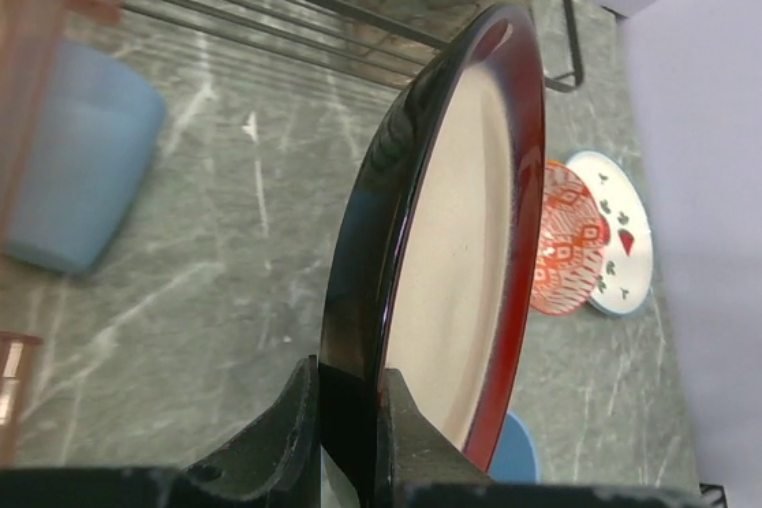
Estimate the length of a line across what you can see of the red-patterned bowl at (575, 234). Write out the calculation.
Actual span ≈ 11.0 cm
Edge pixels: (564, 313), (579, 179)
Apparent span = √((579 − 564)² + (313 − 179)²) = 135 px
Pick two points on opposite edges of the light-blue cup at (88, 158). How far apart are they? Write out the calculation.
Actual span ≈ 11.5 cm
Edge pixels: (58, 271), (116, 60)
Apparent span = √((116 − 58)² + (271 − 60)²) = 219 px
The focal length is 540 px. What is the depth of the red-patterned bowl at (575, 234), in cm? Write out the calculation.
Depth = focal length × actual span ÷ apparent span = 540 × 11.0 ÷ 135 = 44.0 cm
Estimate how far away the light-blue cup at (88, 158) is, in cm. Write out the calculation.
Depth = focal length × actual span ÷ apparent span = 540 × 11.5 ÷ 219 = 28.4 cm
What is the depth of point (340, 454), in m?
0.124
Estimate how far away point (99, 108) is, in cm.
26.9
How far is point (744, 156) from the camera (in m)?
0.700
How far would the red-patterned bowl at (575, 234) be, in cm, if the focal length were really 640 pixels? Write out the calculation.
Depth = focal length × actual span ÷ apparent span = 640 × 11.0 ÷ 135 = 52.1 cm
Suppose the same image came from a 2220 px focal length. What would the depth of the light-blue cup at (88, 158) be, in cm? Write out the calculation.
Depth = focal length × actual span ÷ apparent span = 2220 × 11.5 ÷ 219 = 116.6 cm
